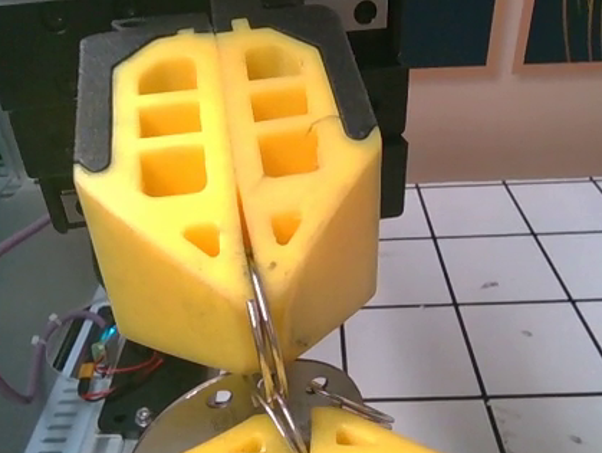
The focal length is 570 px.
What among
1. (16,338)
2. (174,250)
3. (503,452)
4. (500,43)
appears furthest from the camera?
(500,43)

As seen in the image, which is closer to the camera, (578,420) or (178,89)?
(178,89)

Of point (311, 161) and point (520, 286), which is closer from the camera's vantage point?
point (311, 161)

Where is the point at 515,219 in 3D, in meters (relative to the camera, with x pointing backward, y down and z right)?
(-0.599, -0.007, 0.224)

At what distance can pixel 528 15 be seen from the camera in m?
0.634

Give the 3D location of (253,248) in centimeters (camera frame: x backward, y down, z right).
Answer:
(-8.1, 0.3, -0.7)

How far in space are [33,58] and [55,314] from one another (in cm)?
42.3

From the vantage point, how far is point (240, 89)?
100 mm

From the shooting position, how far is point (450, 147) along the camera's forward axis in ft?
2.339

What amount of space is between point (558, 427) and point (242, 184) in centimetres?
38.2

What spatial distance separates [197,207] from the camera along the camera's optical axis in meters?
0.085

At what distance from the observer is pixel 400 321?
480mm

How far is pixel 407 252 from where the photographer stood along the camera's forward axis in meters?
0.560

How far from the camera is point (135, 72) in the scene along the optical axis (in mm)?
102

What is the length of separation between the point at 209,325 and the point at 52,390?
1.342 feet

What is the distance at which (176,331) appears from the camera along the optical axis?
89mm
